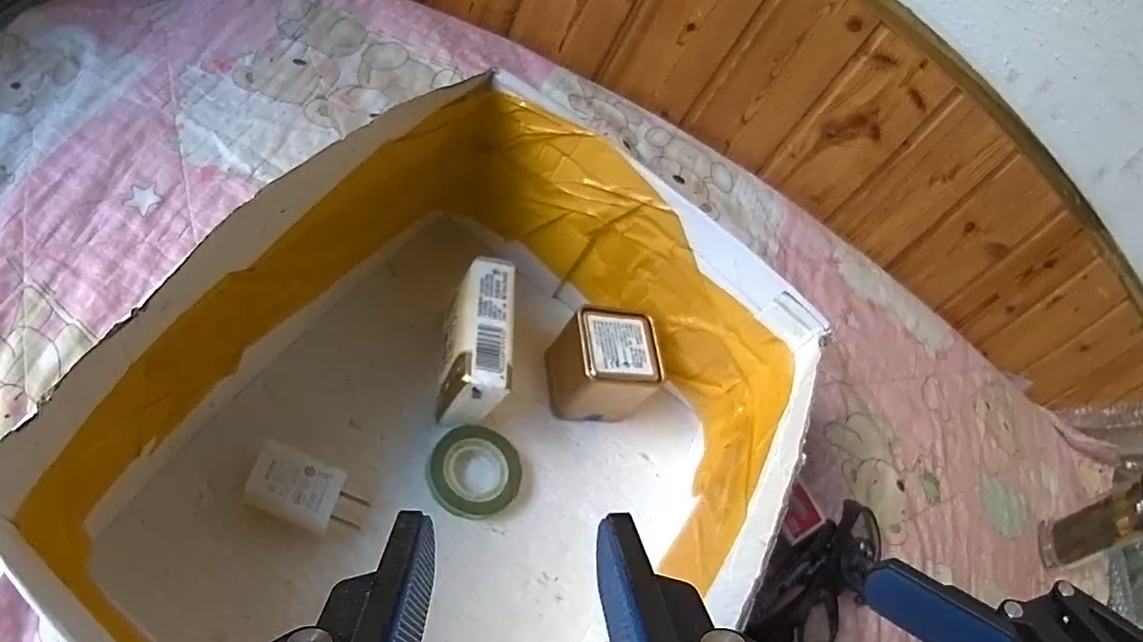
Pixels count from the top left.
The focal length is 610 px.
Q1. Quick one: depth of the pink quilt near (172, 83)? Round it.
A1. 37 centimetres

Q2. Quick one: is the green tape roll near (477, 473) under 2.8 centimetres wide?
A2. no

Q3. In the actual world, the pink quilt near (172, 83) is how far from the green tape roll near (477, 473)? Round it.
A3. 36 centimetres

